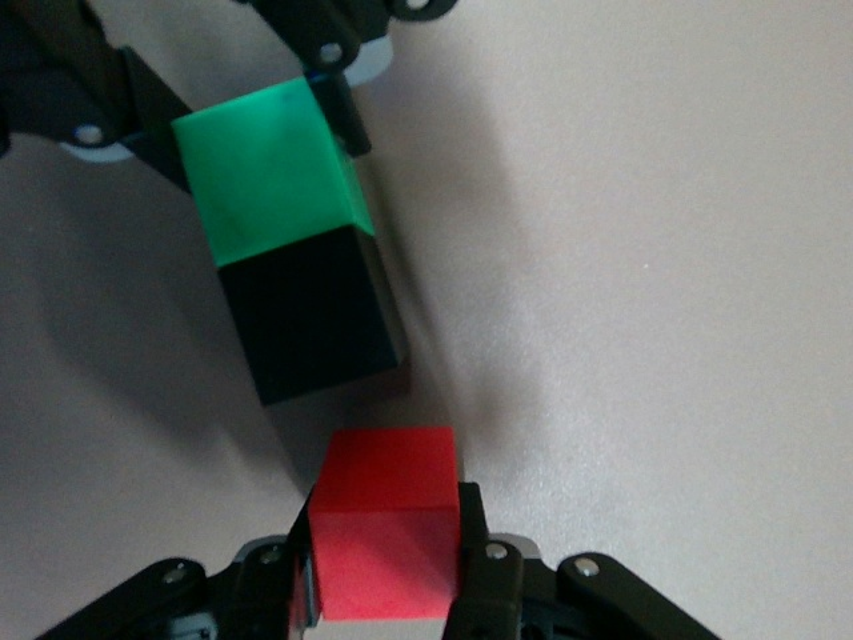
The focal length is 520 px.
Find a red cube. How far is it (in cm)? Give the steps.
Pixel: (385, 515)
Endpoints: (307, 524), (460, 524)
Span in pixels = 460 - 307 = 153 px
Actual span ~ 3.5 cm
Distance = focal length * actual span / span in pixels = 520 * 3.5 / 153 = 11.9 cm
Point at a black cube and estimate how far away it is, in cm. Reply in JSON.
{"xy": [312, 312], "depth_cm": 12.8}
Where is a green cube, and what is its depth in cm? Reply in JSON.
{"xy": [268, 172], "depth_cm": 12.2}
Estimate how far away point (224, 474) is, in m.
0.164
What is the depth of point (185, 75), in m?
0.151
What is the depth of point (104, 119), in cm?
9.7
